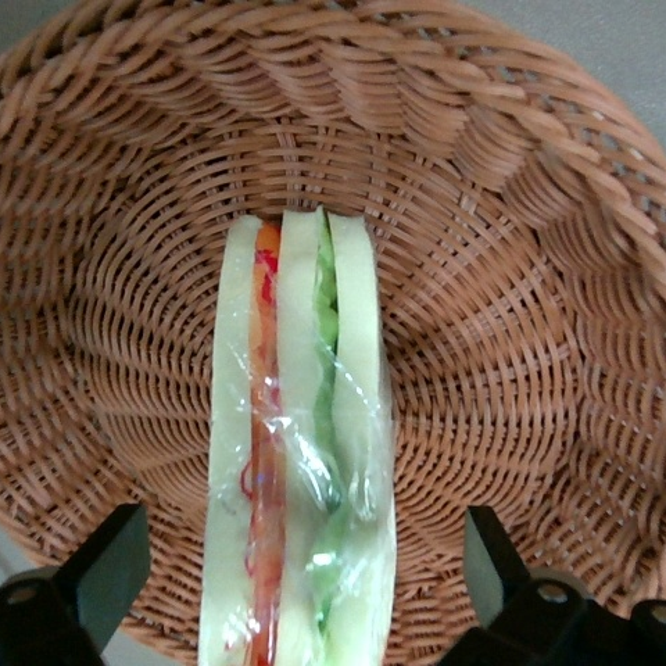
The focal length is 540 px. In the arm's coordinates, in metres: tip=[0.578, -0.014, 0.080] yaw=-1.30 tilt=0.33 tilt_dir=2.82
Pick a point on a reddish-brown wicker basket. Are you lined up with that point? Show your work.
Reddish-brown wicker basket: pixel (570, 347)
Spot straight below the gripper: (310, 512)
Gap right in the image ~ 0.082 m
Gap up in the image ~ 0.031 m
Image right, in the arm's axes = (cos(yaw), sin(yaw)) = (cos(-1.30), sin(-1.30)) = (0.267, -0.964)
Image up, in the arm's axes = (-sin(yaw), cos(yaw)) = (0.964, 0.267)
Move = gap right * image right + gap up * image up = 0.082 * (0.267, -0.964) + 0.031 * (0.964, 0.267) = (0.052, -0.071) m
Target = tip + move = (0.578, -0.014) + (0.052, -0.071) = (0.630, -0.085) m
Length of the move = sqrt(0.052**2 + (-0.071)**2) = 0.088 m
Lined up (within 0.02 m)? 0.088 >= 0.02, so no
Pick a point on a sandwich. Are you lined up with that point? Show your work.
Sandwich: pixel (297, 457)
Spot straight below the gripper: (310, 512)
Gap right in the image ~ -0.001 m
Gap up in the image ~ 0.025 m
Image right, in the arm's axes = (cos(yaw), sin(yaw)) = (cos(-1.30), sin(-1.30)) = (0.267, -0.964)
Image up, in the arm's axes = (-sin(yaw), cos(yaw)) = (0.964, 0.267)
Move = gap right * image right + gap up * image up = -0.001 * (0.267, -0.964) + 0.025 * (0.964, 0.267) = (0.024, 0.008) m
Target = tip + move = (0.578, -0.014) + (0.024, 0.008) = (0.602, -0.006) m
Length of the move = sqrt(0.024**2 + 0.008**2) = 0.025 m
Lined up (within 0.02 m)? 0.025 >= 0.02, so no
